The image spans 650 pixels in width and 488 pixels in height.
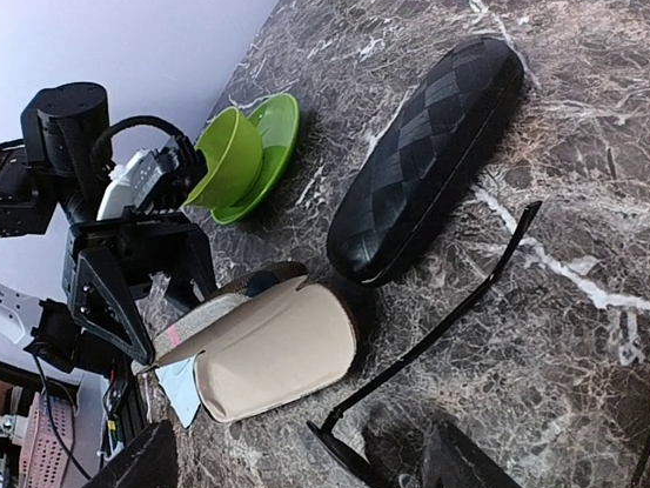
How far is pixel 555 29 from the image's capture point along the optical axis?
0.630 ft

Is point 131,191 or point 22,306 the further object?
point 22,306

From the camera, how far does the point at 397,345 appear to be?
207 mm

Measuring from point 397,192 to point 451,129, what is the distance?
4.1cm

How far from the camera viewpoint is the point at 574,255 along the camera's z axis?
0.152 meters

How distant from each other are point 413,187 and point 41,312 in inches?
20.31

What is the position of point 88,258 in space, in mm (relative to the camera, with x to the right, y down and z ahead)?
(-146, 9, 220)

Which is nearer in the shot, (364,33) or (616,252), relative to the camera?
(616,252)

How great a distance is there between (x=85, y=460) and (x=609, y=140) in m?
0.790

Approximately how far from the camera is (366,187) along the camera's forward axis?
0.214 metres

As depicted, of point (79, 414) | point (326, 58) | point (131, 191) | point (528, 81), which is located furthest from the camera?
point (79, 414)

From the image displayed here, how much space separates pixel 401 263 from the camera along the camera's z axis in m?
0.201

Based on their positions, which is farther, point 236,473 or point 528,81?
point 236,473

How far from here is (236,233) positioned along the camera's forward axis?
397mm

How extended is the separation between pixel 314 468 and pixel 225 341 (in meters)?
0.093

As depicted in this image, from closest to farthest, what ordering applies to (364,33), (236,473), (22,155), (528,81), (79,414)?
(528,81) < (236,473) < (22,155) < (364,33) < (79,414)

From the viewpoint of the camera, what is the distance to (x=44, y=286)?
63.8 cm

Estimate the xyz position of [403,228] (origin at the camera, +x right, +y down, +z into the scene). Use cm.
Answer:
(3.8, -0.7, 19.4)

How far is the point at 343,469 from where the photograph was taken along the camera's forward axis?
197 mm

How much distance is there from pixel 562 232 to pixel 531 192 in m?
0.028

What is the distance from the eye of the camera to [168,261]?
0.986 feet

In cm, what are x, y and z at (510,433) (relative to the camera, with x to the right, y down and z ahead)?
(7.8, 7.8, 14.4)

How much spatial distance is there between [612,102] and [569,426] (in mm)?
148
